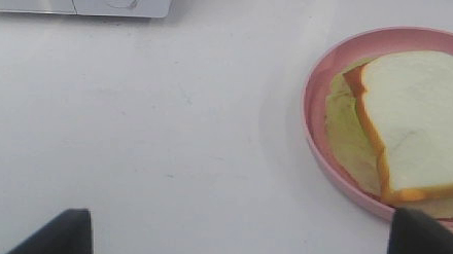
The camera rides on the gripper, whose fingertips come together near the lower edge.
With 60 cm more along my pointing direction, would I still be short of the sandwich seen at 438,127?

no

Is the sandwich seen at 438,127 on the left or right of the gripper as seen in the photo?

I'd say right.

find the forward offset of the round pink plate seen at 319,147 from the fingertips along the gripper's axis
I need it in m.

Still 0.280 m.

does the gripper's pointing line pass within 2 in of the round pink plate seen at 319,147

no

